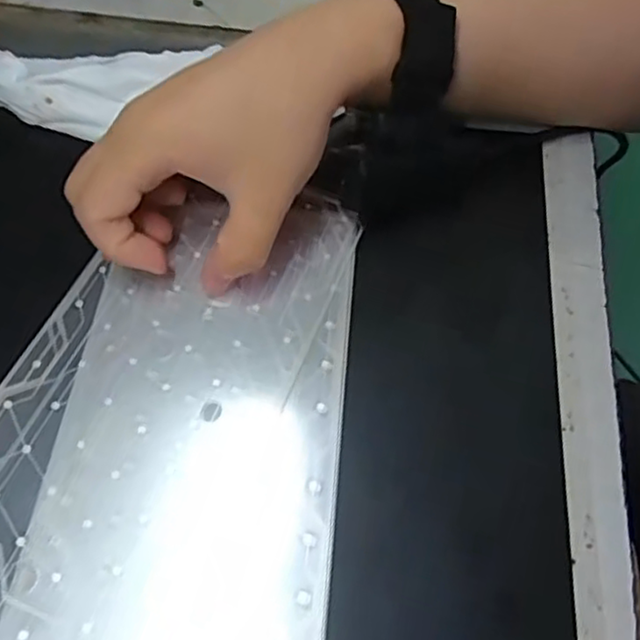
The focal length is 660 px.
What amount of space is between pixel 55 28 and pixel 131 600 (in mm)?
323

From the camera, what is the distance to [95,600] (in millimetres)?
259

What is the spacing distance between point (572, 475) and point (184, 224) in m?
0.206

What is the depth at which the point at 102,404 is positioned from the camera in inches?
11.33

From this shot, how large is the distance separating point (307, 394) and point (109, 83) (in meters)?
0.198

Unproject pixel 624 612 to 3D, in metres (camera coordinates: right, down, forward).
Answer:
(0.111, 0.103, 0.252)

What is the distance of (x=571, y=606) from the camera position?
0.835 feet

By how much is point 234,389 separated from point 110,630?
0.301ft

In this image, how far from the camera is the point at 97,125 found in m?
0.343

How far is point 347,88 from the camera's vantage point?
10.39 inches

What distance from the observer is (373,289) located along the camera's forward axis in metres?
0.309

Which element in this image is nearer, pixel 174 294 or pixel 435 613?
pixel 435 613

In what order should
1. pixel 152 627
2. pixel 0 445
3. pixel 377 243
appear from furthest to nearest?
1. pixel 377 243
2. pixel 0 445
3. pixel 152 627

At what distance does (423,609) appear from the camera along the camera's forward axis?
0.858ft

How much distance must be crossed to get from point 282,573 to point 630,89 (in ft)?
0.899

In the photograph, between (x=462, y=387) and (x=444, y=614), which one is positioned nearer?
(x=444, y=614)

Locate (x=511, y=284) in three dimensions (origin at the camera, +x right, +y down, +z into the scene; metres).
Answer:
(0.092, -0.018, 0.310)

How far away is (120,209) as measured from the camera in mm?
273

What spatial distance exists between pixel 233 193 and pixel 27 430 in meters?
0.126

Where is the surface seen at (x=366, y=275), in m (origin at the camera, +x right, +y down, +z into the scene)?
(0.022, -0.022, 0.311)

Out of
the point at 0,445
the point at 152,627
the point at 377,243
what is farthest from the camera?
the point at 377,243

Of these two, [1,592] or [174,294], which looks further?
[174,294]

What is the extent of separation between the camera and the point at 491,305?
1.004 ft
